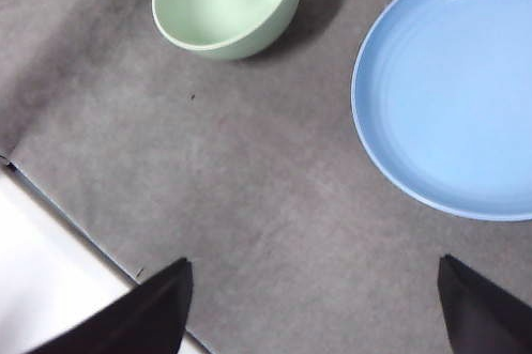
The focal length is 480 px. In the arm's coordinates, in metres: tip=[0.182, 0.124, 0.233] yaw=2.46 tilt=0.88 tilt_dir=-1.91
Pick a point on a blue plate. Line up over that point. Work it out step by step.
Blue plate: pixel (500, 83)
Spot straight below the gripper: (441, 342)
Gap right in the image ≈ 0.061 m
Gap up in the image ≈ 0.171 m
Image right, in the arm's axes = (cos(yaw), sin(yaw)) = (cos(2.46), sin(2.46)) = (-0.777, 0.630)
Image up, in the arm's axes = (-sin(yaw), cos(yaw)) = (-0.630, -0.777)
Move = gap right * image right + gap up * image up = 0.061 * (-0.777, 0.630) + 0.171 * (-0.630, -0.777) = (-0.155, -0.094) m
Goal = tip + move = (0.182, 0.124) + (-0.155, -0.094) = (0.027, 0.030) m
Distance to move = sqrt((-0.155)^2 + (-0.094)^2) = 0.181 m
Lined up before the move (within 0.02 m)? 0.181 >= 0.02, so no
